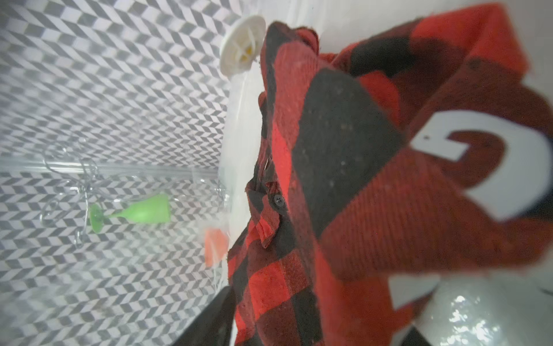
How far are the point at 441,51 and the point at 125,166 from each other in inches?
33.25

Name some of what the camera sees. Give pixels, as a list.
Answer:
- red plaid shirt (344, 149)
- white valve cap (242, 44)

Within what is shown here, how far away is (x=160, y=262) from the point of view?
656 millimetres

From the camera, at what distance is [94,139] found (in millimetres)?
567

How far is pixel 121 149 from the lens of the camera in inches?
24.34

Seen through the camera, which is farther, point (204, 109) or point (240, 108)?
point (204, 109)

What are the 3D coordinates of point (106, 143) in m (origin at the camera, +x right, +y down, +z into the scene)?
(-0.518, -0.086, 0.587)

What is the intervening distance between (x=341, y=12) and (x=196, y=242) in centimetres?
76.0

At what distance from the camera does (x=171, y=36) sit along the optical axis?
15.40 inches

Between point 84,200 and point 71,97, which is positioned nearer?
point 71,97

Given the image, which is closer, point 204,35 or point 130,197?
point 204,35

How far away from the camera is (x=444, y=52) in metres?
0.08

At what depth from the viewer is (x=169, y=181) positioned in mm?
738

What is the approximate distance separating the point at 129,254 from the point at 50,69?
498 millimetres

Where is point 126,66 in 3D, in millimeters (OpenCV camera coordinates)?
(-327, -219, 421)

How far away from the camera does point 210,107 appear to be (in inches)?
22.25

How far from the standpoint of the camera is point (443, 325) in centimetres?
9.3

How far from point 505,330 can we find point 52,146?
0.89 m
